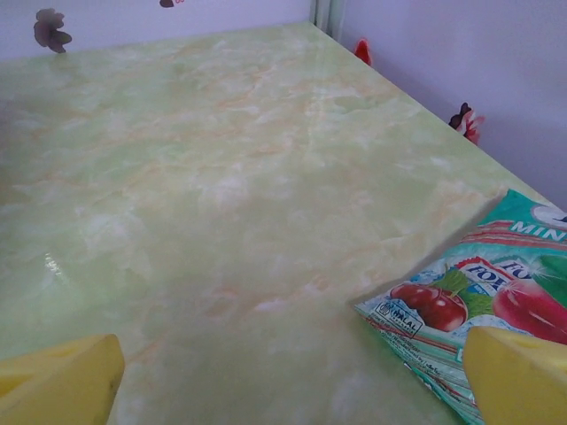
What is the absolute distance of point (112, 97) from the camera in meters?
0.307

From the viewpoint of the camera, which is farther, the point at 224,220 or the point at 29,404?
the point at 224,220

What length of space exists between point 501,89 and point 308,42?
0.729ft

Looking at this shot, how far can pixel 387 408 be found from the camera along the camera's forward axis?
14.5 centimetres

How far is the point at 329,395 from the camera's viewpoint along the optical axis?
0.484 feet

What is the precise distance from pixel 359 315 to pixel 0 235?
0.208m

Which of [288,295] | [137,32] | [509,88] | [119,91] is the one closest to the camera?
[288,295]

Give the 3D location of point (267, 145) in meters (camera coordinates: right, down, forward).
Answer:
(-0.014, -0.052, 0.266)

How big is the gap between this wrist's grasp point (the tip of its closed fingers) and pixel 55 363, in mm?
55

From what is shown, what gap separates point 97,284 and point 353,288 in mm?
135

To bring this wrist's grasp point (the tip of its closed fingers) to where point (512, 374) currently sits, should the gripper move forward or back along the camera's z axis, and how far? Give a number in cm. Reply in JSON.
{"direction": "back", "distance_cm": 1.8}

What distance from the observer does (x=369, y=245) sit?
204mm

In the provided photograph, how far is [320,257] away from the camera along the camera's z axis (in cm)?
19.7

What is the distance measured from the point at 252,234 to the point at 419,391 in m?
0.117

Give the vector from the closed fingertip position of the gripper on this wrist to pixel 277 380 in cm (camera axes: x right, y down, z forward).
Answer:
(-0.5, 3.7, 5.8)

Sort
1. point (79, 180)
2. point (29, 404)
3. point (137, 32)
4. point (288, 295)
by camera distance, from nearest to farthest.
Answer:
point (29, 404) < point (288, 295) < point (79, 180) < point (137, 32)

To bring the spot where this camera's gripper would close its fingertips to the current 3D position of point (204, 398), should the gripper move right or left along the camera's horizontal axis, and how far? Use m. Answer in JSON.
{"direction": "left", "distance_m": 0.036}

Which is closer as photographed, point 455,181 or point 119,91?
point 455,181

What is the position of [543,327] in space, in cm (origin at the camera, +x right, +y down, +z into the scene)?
(10.0, 4.4, 13.3)

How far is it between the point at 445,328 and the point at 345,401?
0.052 metres

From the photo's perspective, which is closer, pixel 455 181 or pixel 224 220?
pixel 224 220

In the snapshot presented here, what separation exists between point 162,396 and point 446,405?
0.121 m

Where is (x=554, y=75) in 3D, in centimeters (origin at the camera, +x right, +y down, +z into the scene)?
(19.1, -9.8, 24.3)

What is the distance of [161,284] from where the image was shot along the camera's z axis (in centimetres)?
18.1

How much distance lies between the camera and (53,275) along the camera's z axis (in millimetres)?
182

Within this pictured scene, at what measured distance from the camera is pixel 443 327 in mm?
143

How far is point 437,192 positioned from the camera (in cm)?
23.7
